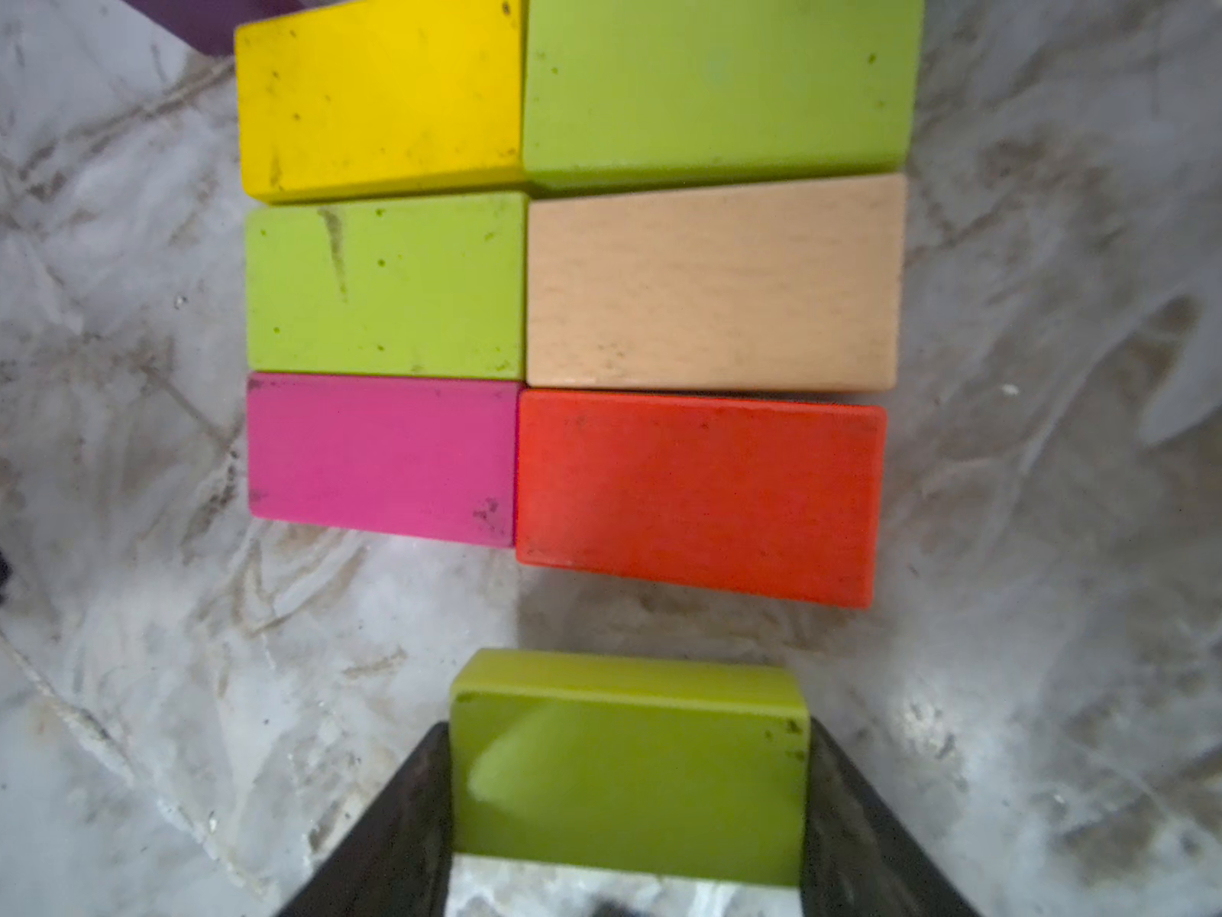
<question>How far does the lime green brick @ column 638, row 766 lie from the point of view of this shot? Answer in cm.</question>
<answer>Its depth is about 8.4 cm.</answer>
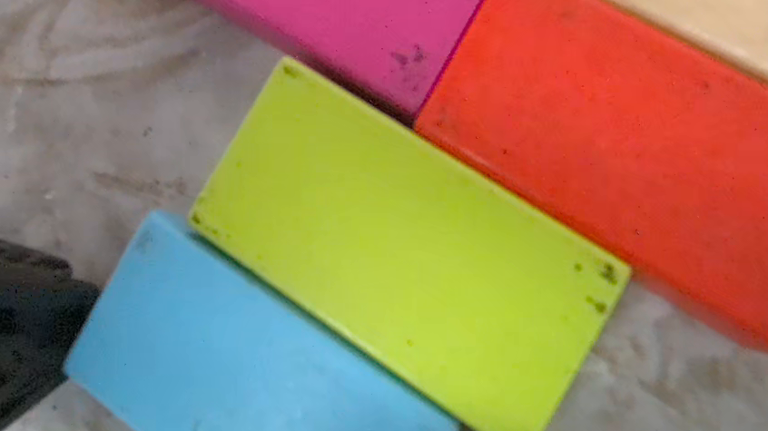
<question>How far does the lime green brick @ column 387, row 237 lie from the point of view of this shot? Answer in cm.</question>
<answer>Its depth is about 9.1 cm.</answer>
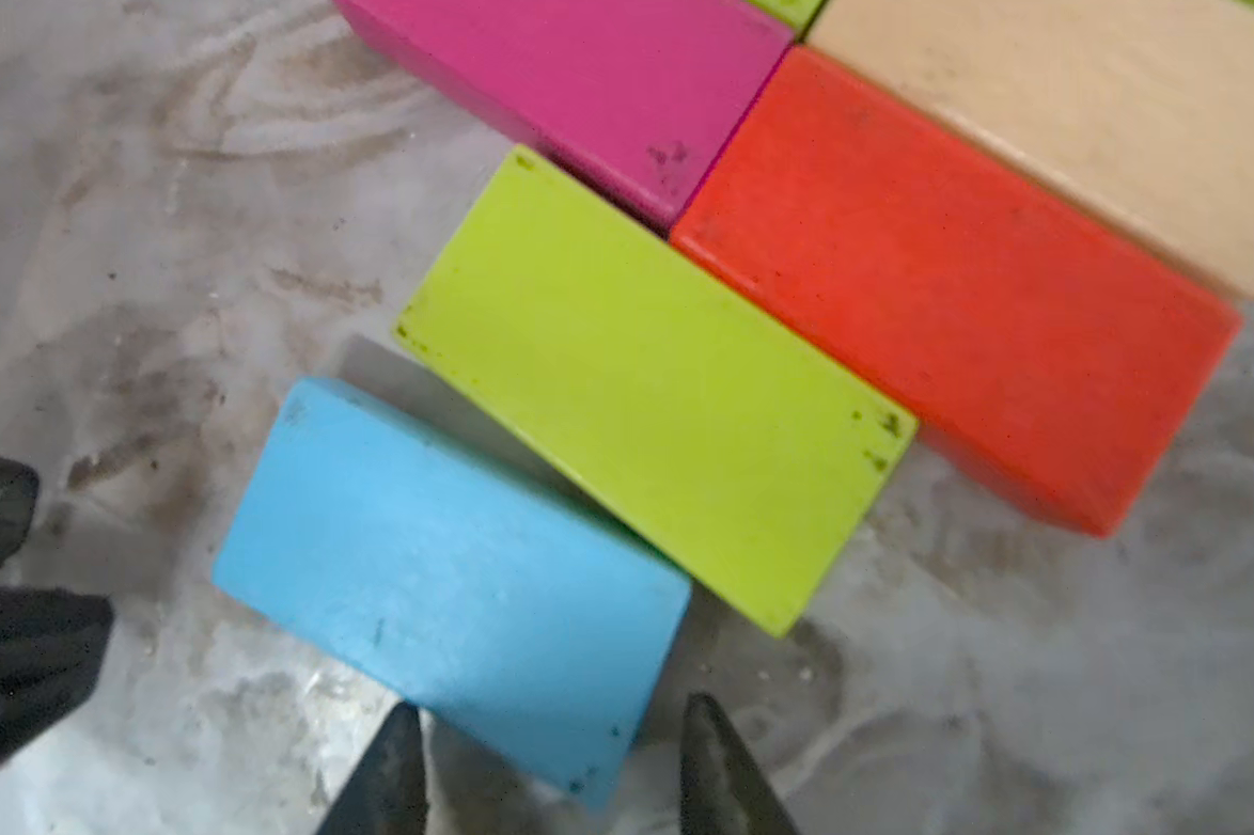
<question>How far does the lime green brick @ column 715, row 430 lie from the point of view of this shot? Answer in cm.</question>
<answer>Its depth is about 8.7 cm.</answer>
